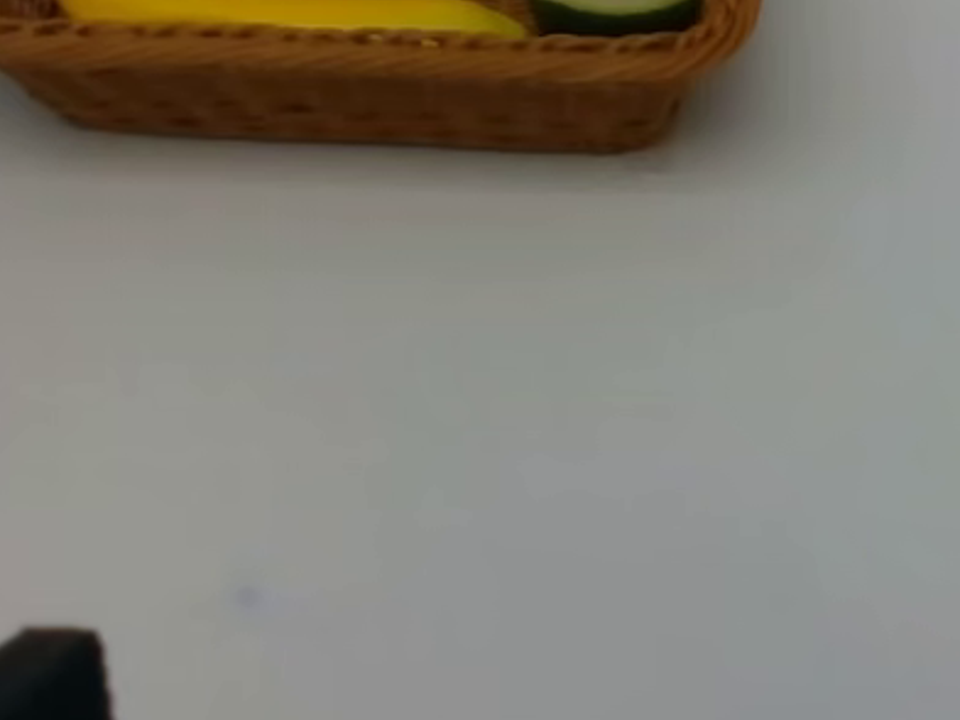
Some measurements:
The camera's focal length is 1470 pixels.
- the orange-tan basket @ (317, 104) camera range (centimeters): 52.4
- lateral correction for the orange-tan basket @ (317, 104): left
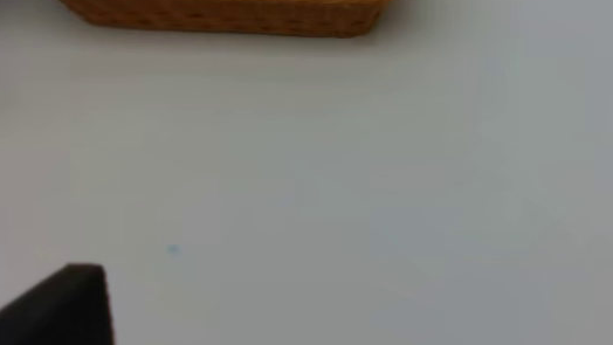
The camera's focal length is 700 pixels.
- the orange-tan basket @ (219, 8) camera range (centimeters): 51.5
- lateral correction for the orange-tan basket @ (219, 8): left
